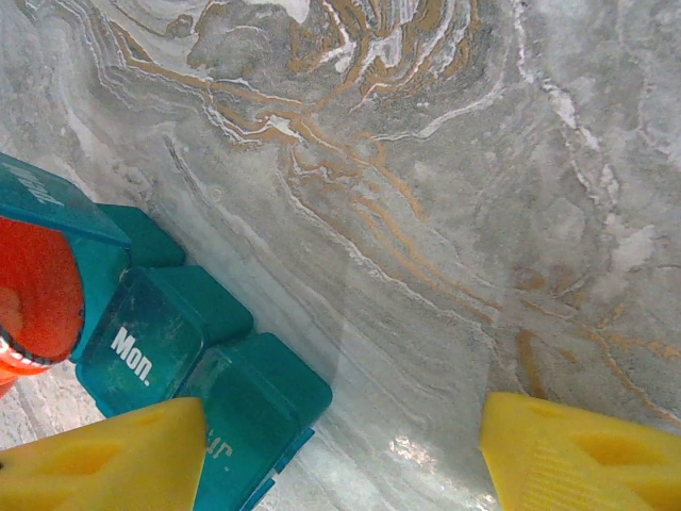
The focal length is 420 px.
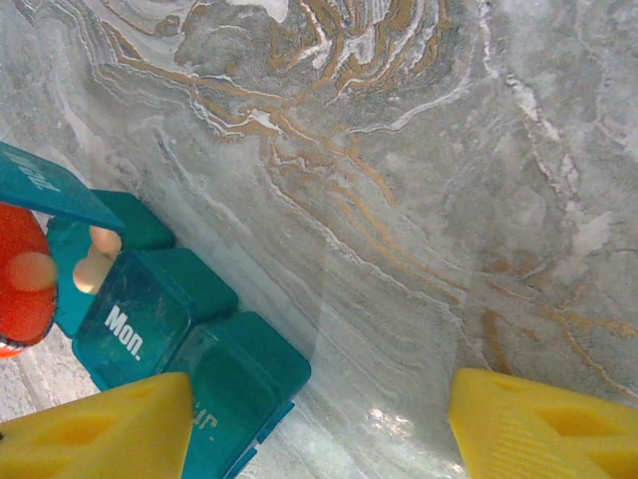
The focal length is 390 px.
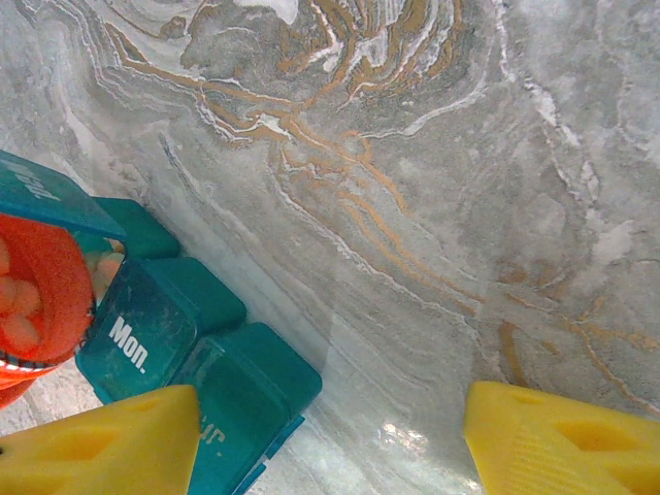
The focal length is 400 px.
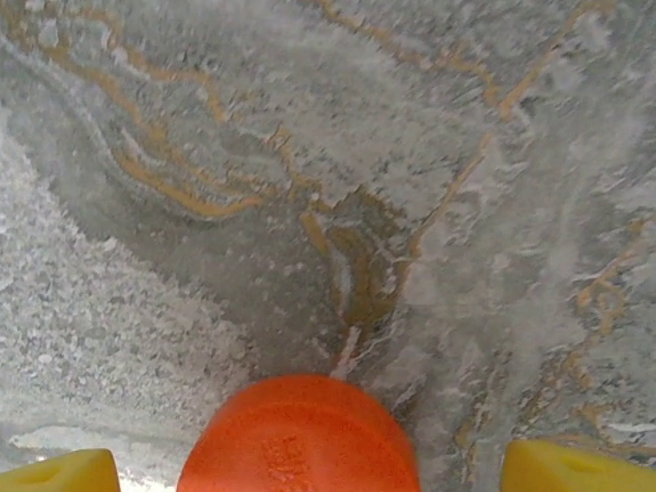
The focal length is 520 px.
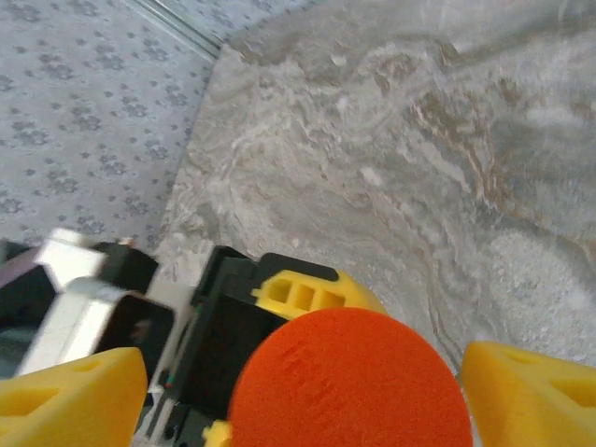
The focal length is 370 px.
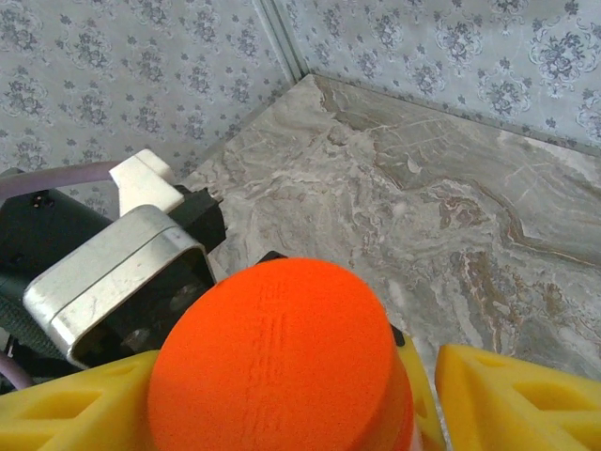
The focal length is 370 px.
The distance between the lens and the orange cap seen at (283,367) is 2.7 inches.
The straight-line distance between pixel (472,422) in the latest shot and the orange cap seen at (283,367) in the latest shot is 1.7 inches.
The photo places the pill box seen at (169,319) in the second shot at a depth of 3.8 inches.
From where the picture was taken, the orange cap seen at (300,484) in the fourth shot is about 3.9 inches away.
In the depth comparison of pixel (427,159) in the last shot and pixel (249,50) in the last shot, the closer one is pixel (427,159) in the last shot.
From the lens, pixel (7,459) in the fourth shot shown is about 4.8 inches away.
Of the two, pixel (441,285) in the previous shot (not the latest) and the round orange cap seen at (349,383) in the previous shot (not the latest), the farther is pixel (441,285) in the previous shot (not the latest).
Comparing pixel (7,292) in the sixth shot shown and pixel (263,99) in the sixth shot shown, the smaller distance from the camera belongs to pixel (7,292) in the sixth shot shown.
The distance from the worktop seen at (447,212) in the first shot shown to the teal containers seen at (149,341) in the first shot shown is 3.0 inches.
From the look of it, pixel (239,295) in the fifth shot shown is 6.7 inches from the camera.
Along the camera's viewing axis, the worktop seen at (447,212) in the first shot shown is 3.7 inches out.
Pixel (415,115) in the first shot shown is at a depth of 3.8 inches.
